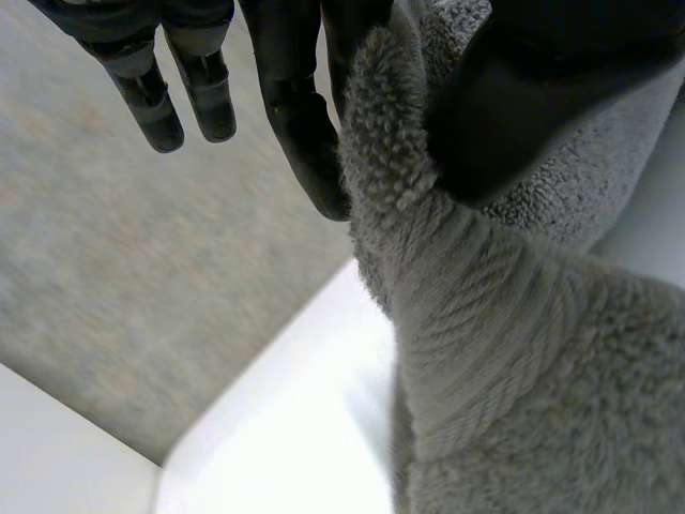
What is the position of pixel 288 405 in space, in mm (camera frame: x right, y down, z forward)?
(-63, 167, 483)

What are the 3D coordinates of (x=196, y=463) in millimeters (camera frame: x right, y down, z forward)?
(-192, 264, 544)

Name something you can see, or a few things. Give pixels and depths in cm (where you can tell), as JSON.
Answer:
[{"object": "grey wall", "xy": [128, 278], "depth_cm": 59.9}, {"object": "towel", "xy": [514, 407]}, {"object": "white table", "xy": [290, 428], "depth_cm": 44.3}]

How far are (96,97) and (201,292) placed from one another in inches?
11.81

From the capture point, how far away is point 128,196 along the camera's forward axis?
0.584 m

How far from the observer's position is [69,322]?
586mm

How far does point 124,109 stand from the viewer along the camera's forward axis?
0.567 m

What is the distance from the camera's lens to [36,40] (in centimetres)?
53.0

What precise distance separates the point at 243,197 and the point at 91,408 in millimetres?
381

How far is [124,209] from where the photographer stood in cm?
58.5

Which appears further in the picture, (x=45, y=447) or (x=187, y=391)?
(x=187, y=391)

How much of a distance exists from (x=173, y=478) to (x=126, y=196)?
392 millimetres

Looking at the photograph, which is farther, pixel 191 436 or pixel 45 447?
pixel 191 436

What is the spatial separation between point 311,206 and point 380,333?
0.276 metres

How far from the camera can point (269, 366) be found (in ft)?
2.006

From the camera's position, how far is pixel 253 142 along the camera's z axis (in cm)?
62.2

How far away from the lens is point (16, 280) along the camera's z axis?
56.0 cm
